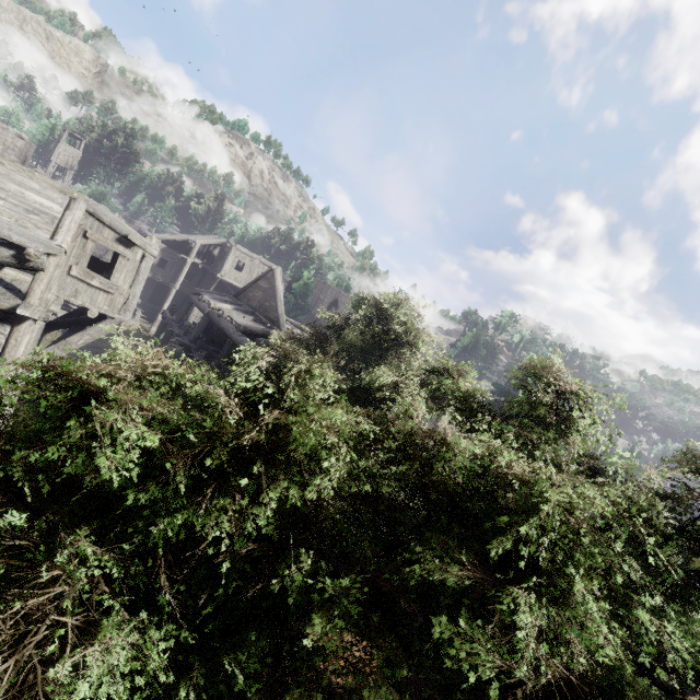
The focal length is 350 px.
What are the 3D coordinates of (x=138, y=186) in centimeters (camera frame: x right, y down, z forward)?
(-4633, -3580, 7662)

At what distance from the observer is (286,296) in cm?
3903

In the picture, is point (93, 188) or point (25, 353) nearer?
point (25, 353)

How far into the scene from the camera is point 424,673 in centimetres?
584

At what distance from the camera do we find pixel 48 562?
3021mm

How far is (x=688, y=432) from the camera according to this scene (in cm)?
6356

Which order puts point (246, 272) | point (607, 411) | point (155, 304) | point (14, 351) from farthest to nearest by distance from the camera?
point (155, 304), point (246, 272), point (14, 351), point (607, 411)

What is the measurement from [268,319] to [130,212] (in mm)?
69736

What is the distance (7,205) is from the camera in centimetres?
872

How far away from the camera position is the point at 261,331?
17.7 m

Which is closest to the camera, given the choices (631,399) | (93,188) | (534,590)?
(534,590)

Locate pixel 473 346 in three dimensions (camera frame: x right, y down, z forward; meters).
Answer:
(15.21, -0.47, 43.25)

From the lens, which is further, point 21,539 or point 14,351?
point 14,351

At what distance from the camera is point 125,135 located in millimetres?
68125

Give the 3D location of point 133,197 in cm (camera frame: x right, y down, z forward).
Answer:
(-4706, -3324, 7625)

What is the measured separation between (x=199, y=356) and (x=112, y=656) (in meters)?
17.0

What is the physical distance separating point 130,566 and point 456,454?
138 inches

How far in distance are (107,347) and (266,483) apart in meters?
26.0

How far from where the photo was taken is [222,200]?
2635 inches

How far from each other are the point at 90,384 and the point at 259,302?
1943cm

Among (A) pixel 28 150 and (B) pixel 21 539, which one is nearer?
(B) pixel 21 539

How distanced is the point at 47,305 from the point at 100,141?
8105 cm

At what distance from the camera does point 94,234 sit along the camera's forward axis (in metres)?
11.0
